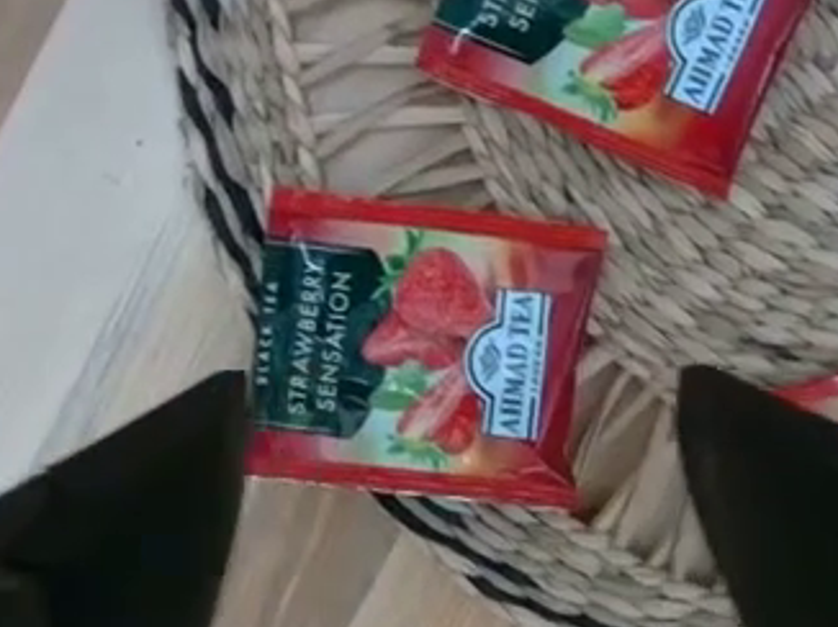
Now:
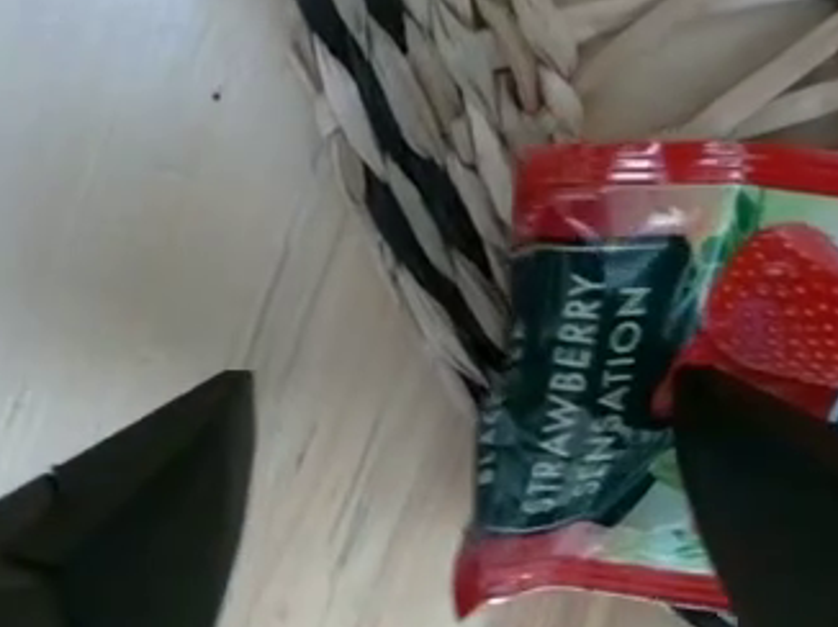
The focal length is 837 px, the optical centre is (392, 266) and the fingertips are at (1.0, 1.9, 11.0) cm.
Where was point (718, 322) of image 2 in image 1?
[401, 302]
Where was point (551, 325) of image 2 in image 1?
[297, 289]
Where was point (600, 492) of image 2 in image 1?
[336, 411]
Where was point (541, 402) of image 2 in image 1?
[292, 336]
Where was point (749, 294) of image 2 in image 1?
[417, 286]
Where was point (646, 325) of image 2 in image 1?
[351, 297]
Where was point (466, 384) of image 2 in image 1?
[249, 312]
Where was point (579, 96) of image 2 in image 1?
[316, 160]
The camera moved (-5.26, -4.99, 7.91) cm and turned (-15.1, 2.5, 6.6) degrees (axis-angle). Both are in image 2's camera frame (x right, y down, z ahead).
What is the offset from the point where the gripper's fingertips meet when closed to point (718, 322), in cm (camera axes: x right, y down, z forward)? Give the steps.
Match in image 1: (401, 302)
Lens distortion: small
Without the rotation = (401, 302) rotated by (15.1, -2.5, -6.6) degrees = (355, 80)
Disparity in x = 355 - 718 = -363 px
Pixels from centre = 355 - 392 = -37 px
Depth = (focal length * move right - pixels from centre * move ahead) / disparity = (837 * (-5.26) - (-37) * 7.91) / (-363) = (-4402.62 - (-292.67)) / (-363) = -4109.95 / (-363) = 11.3 cm
Right of the camera = (x - centre x) * depth / focal length = (718 - 392) * 11.3 / 837 = 4.4 cm
Down from the camera = (y - centre y) * depth / focal length = (322 - 266) * 11.3 / 837 = 0.8 cm
From the fingertips = (right, down, depth) - fingertips = (4.4, 0.8, 11.3) - (1.0, 1.9, 11.0) = (3.4, -1.1, 0.3) cm
Would closing now pinch that exact spot? maybe
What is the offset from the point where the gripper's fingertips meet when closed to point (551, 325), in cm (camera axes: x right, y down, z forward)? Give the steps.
Match in image 1: (297, 289)
Lens distortion: small
Without the rotation = (297, 289) rotated by (15.1, -2.5, -6.6) degrees = (247, 78)
Disparity in x = 247 - 551 = -304 px
Pixels from centre = 247 - 392 = -145 px
Depth = (focal length * move right - pixels from centre * move ahead) / disparity = (837 * (-5.26) - (-145) * 7.91) / (-304) = (-4402.62 - (-1146.95)) / (-304) = -3255.67 / (-304) = 10.7 cm
Right of the camera = (x - centre x) * depth / focal length = (551 - 392) * 10.7 / 837 = 2.0 cm
Down from the camera = (y - centre y) * depth / focal length = (325 - 266) * 10.7 / 837 = 0.8 cm
From the fingertips = (right, down, depth) - fingertips = (2.0, 0.8, 10.7) - (1.0, 1.9, 11.0) = (1.0, -1.1, -0.3) cm
Would closing now pinch that exact spot? maybe
